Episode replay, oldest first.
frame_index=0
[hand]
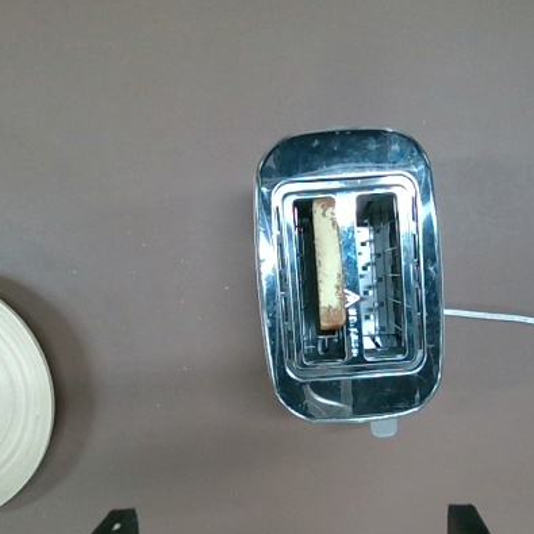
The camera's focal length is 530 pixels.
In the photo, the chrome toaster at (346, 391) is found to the right of the gripper.
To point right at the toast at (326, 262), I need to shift 0.4 inches right and 3.1 inches up.
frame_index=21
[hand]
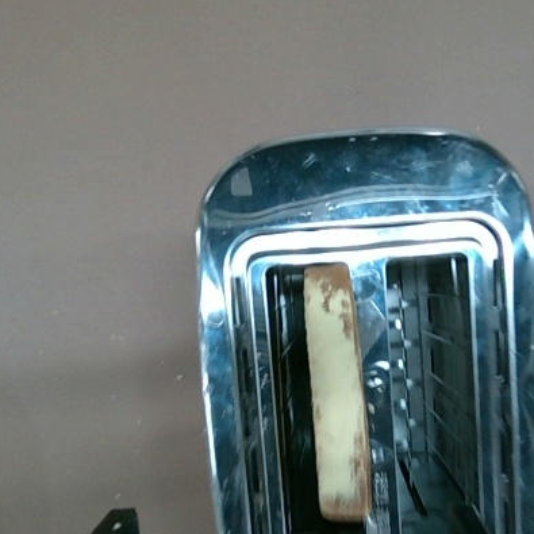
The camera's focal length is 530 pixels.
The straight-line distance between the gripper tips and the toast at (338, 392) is 2.1 inches.
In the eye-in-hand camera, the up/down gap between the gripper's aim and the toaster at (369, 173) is 4.6 inches up.
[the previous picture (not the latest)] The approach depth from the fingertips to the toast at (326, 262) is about 10.2 inches.
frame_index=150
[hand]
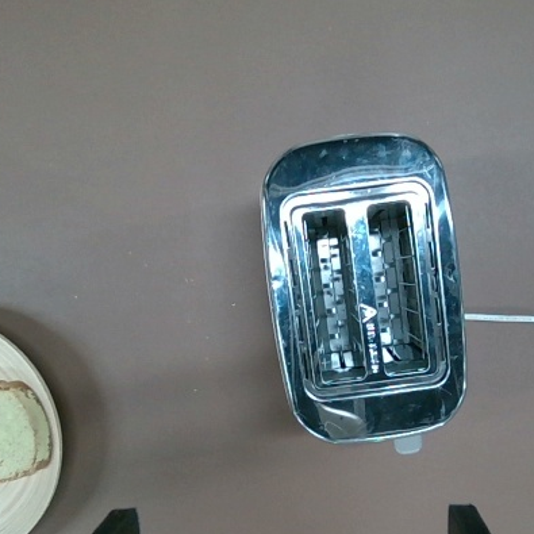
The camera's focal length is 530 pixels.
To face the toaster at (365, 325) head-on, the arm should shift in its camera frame up.
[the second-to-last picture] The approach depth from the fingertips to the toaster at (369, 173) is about 2.7 inches.
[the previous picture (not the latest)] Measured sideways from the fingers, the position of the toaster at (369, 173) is 1.1 inches right.
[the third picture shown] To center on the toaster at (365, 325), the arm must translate right.
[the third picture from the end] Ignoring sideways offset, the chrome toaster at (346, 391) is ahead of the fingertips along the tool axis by 11.2 inches.
